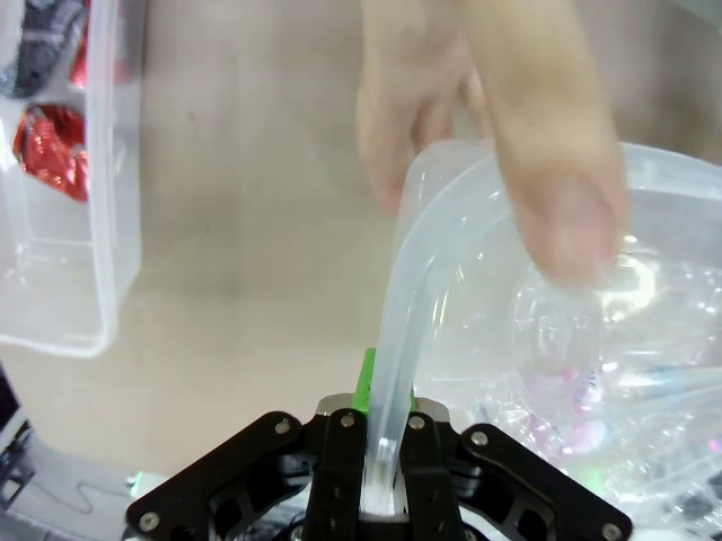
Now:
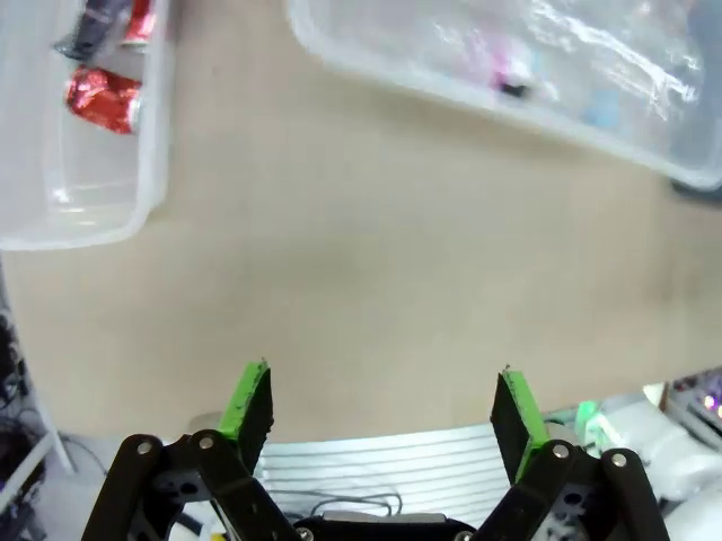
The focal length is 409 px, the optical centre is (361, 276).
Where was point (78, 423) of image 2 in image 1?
[64, 449]
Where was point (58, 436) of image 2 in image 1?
hidden
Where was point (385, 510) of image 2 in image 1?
hidden
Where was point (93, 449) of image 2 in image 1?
hidden
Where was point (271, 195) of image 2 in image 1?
[258, 279]
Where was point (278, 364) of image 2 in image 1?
hidden
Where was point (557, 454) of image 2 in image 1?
on the gripper
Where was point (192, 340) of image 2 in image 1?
[173, 405]
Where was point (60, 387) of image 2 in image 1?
[44, 419]
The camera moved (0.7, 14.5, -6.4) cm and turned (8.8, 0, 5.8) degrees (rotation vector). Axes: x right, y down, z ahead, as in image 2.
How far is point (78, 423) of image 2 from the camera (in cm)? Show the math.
Match in image 1: (64, 449)
Lens distortion: too large to triangulate
Depth by eye ≈ 45.1 cm
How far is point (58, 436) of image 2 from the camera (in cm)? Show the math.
Match in image 1: hidden, so can't triangulate
Depth by eye ≈ 140.5 cm
